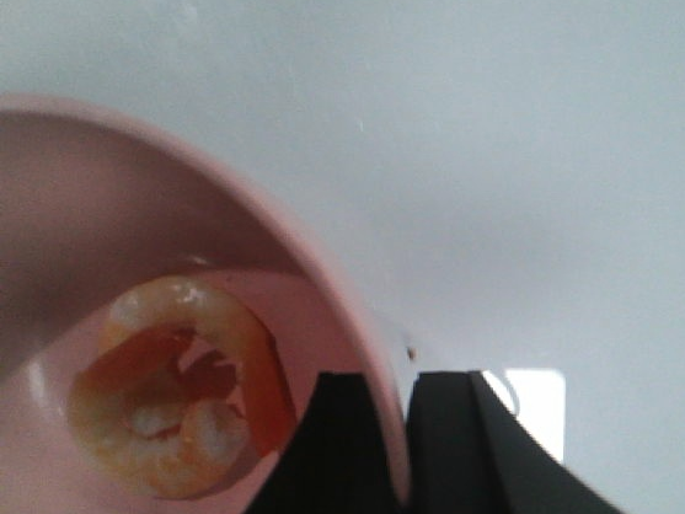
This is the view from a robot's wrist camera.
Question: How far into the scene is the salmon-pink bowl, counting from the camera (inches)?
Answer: 6 inches

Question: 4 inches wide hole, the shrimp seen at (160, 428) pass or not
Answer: yes

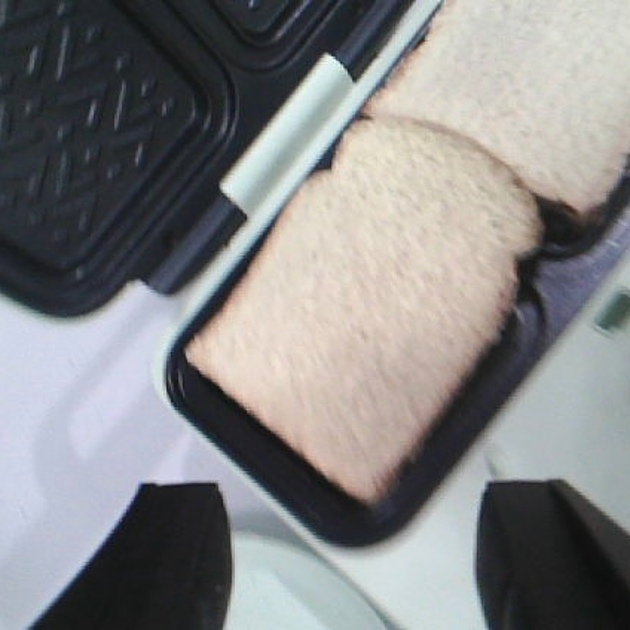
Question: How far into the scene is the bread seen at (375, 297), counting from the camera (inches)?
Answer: 9 inches

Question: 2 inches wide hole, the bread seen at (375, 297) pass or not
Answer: no

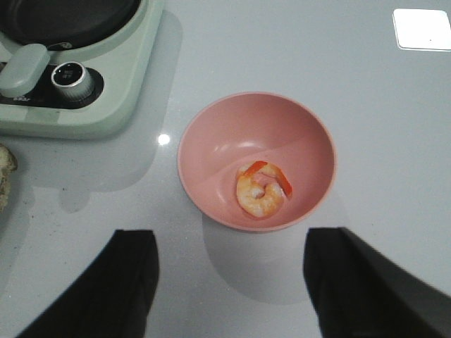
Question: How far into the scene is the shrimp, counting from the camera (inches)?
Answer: 12 inches

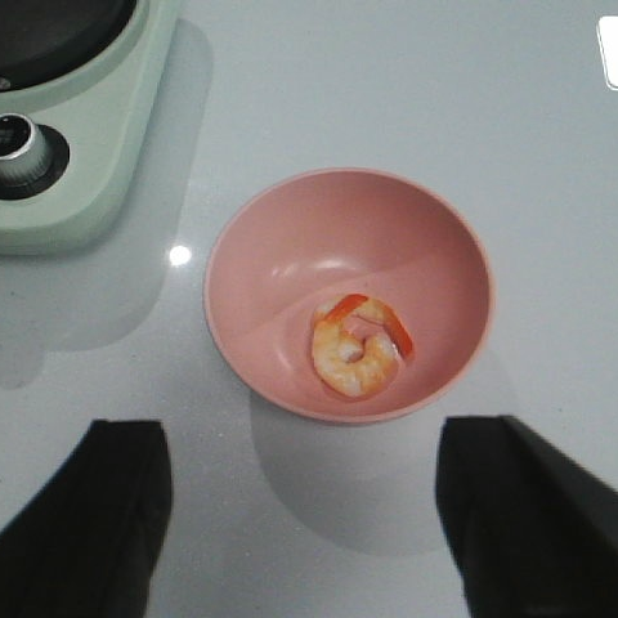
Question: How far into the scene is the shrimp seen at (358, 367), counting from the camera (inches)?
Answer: 12 inches

